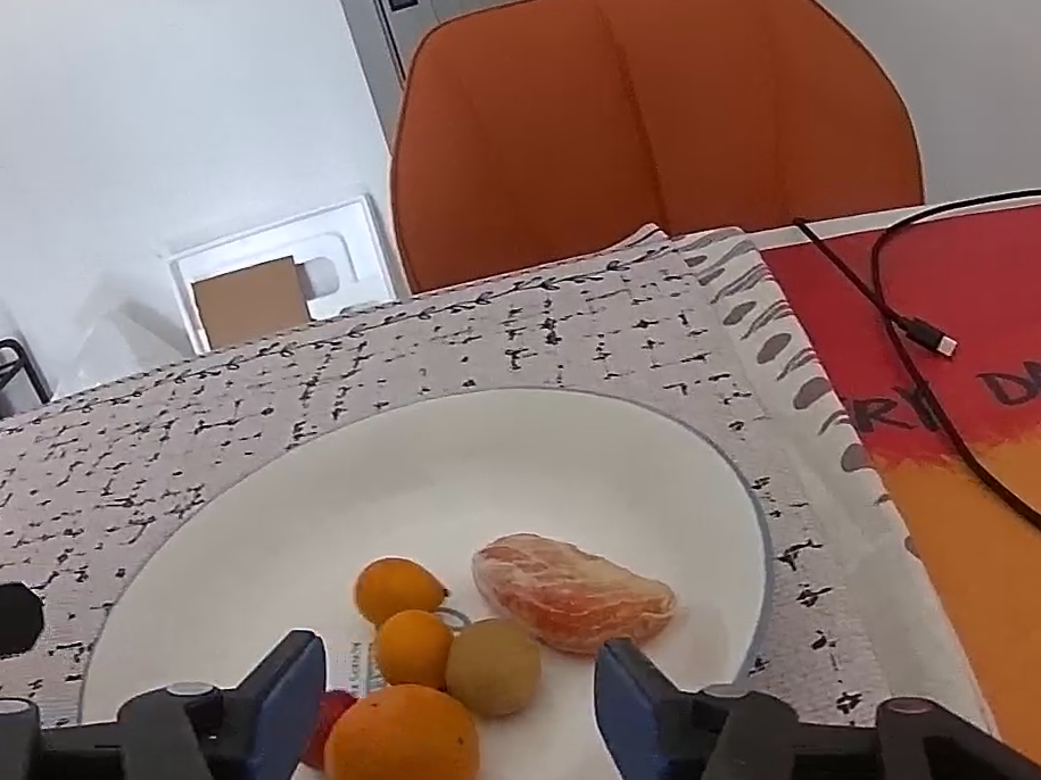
Query: Is the green-brown fruit at (493, 665) less than 6 cm wide from edge to edge? Answer in JSON.
Result: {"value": true}
Query: Is the green-brown fruit at (493, 665) to the left or right of the white plate at (659, 459) in the image? Answer in JSON.
Result: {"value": "left"}
